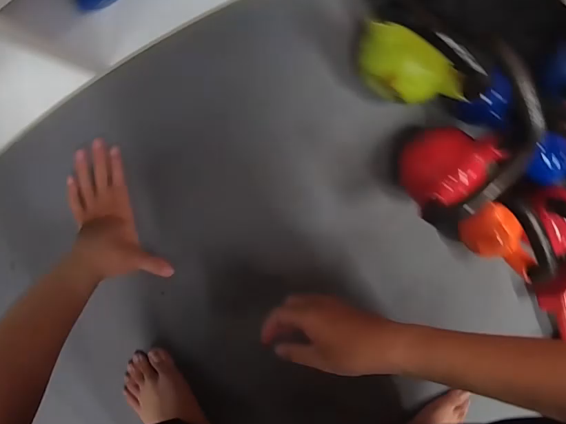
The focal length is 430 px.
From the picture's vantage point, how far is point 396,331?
35.1cm

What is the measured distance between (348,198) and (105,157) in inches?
13.19

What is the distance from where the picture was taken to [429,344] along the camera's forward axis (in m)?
0.334

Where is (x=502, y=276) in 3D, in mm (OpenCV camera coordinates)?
(359, 117, 637)

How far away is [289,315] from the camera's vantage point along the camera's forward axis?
0.420 meters

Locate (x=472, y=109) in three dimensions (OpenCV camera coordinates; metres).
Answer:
(0.254, -0.139, 0.522)

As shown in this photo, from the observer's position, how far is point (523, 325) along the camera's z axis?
0.666 metres

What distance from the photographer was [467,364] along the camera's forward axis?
31.4 cm

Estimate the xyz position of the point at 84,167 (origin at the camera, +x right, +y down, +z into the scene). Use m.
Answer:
(-0.269, -0.048, 0.517)

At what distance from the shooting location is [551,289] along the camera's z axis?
0.661 metres

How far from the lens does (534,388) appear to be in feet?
0.914

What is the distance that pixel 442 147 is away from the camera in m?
0.503

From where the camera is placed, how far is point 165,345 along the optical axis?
1.922 ft
